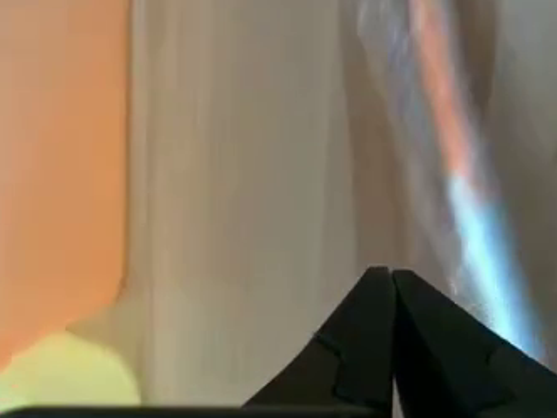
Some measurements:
Q1. So how far away from us is the toothbrush @ x=443, y=120 in this picture? Reply in plain English.
A1. In camera coordinates, the toothbrush @ x=443, y=120 has a depth of 14.5 cm.

Q2. What's the camera-distance offset of point x=428, y=244 beyond point x=385, y=304? Reply in plain English.
A2. Point x=428, y=244 is more remote from the camera than point x=385, y=304 by 6.5 cm.

Q3. How far away from the viewer does point x=499, y=26 sit? Reply in plain English.
A3. Relative to the camera, point x=499, y=26 sits at a depth of 13.6 cm.

